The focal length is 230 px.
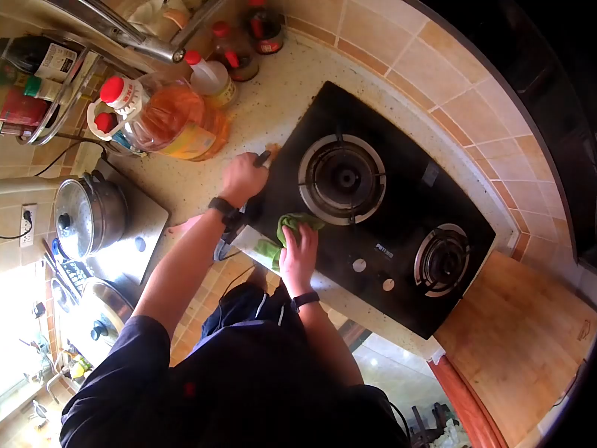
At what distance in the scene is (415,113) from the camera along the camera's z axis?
524 millimetres

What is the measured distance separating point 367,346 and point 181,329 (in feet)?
4.490

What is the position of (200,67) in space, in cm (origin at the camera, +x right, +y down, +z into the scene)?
(-18.0, -31.1, 34.3)

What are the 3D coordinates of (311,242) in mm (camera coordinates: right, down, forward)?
(31, 44, 537)

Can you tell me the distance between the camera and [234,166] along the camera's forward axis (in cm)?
43.5

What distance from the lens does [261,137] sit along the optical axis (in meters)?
0.545

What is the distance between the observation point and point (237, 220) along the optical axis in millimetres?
441

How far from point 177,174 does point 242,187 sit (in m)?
0.271

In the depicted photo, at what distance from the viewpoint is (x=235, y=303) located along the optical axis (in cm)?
63.2

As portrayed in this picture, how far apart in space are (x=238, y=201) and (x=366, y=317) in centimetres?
48.3

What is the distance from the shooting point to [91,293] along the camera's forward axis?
1.598 feet

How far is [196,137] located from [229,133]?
16.8 cm

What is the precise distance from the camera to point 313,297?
51.2cm

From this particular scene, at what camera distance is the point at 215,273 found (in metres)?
1.373

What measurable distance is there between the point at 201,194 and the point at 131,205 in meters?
0.219

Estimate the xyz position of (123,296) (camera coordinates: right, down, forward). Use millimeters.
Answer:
(-522, 229, 522)

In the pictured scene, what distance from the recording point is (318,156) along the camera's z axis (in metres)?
0.546
